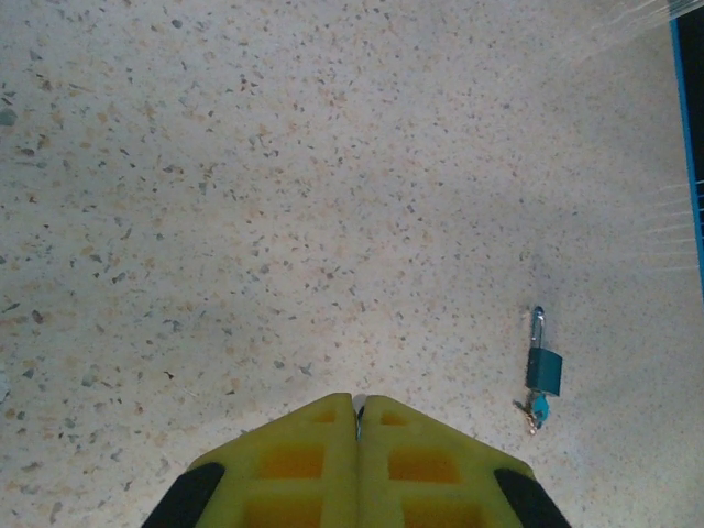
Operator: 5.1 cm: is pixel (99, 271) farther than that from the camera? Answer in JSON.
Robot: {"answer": true}
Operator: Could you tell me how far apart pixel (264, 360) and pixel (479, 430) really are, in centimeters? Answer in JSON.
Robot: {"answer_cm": 13.1}
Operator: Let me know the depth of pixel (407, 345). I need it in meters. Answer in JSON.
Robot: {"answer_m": 0.198}
